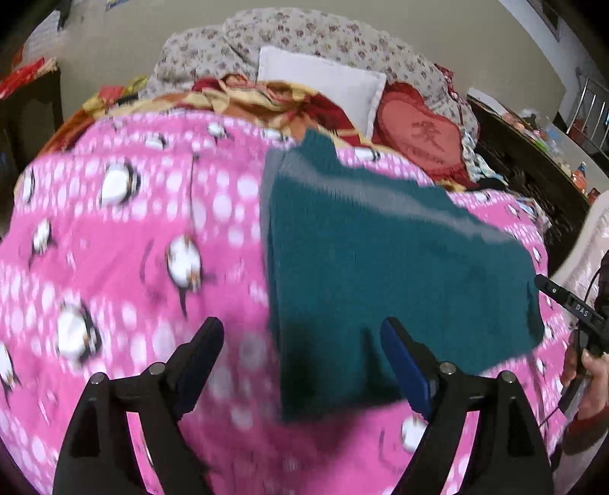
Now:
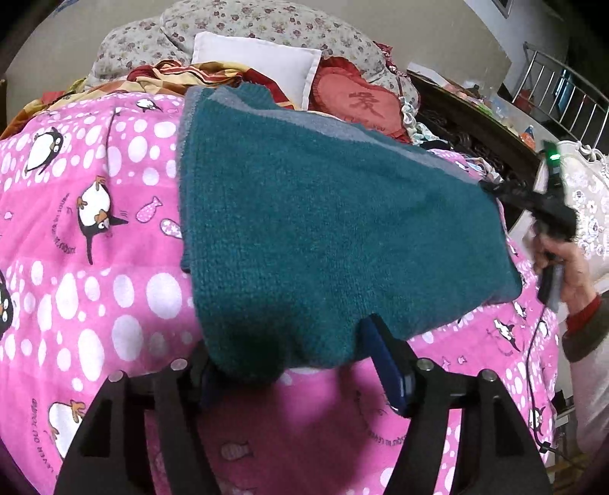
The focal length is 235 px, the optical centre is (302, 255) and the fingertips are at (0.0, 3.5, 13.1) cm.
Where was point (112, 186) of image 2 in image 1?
[200, 243]
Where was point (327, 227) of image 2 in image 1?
[385, 304]
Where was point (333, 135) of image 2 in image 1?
[392, 212]
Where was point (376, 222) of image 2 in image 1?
[423, 300]
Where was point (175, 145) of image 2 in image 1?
[258, 210]
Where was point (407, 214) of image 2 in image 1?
[451, 289]
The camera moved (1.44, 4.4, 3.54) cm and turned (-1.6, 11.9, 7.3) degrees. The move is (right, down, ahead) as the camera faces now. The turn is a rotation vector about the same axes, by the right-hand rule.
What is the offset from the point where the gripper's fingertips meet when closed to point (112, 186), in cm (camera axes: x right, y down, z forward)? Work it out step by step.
Match in image 1: (200, 243)
Lens distortion: too large to triangulate
Depth ≈ 11.5 cm
Right of the camera ≈ -12.9 cm
Down from the camera ≈ -4.7 cm
Offset = (right, down, depth) − fingertips = (-12.9, -4.7, 11.5) − (0.0, 3.5, 13.1) = (-12.9, -8.2, -1.6) cm
Is that point where the fingertips would close? no
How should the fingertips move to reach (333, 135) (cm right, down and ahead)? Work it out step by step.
Match in image 1: (392, 212)
Lens distortion: too large to triangulate
Depth ≈ 15.5 cm
Right of the camera ≈ 2.2 cm
Down from the camera ≈ -8.8 cm
Offset = (right, down, depth) − fingertips = (2.2, -8.8, 15.5) − (0.0, 3.5, 13.1) = (2.2, -12.3, 2.4) cm
Is that point where the fingertips would close? no
